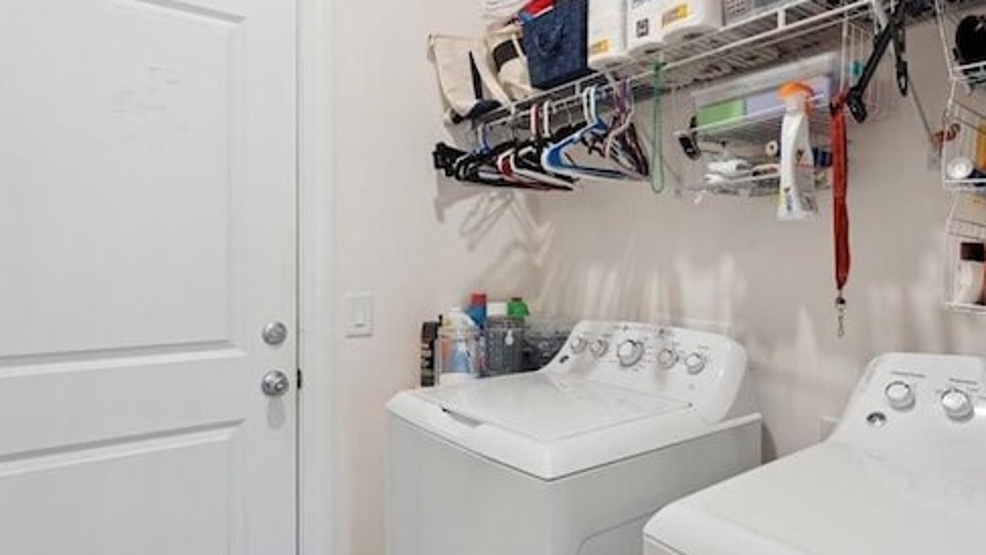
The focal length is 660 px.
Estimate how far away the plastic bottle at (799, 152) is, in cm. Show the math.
Edge pixels: (796, 82), (796, 219)
Real span ≈ 27.7 cm
Span in pixels = 219 - 82 = 137 px
Distance = focal length · real span / span in pixels = 660 · 27.7 / 137 = 133.4 cm
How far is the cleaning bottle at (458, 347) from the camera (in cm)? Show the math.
Edge pixels: (457, 309), (457, 382)
Real span ≈ 22.1 cm
Span in pixels = 382 - 309 = 73 px
Distance = focal length · real span / span in pixels = 660 · 22.1 / 73 = 199.8 cm
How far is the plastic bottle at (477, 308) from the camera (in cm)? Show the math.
Edge pixels: (482, 291), (481, 330)
Real span ≈ 12.4 cm
Span in pixels = √((482 - 481)² + (330 - 291)²) = 39 px
Distance = focal length · real span / span in pixels = 660 · 12.4 / 39 = 209.8 cm
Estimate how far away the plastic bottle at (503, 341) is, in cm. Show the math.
Edge pixels: (511, 297), (505, 374)
Real span ≈ 23.8 cm
Span in pixels = √((511 - 505)² + (374 - 297)²) = 77 px
Distance = focal length · real span / span in pixels = 660 · 23.8 / 77 = 204.0 cm
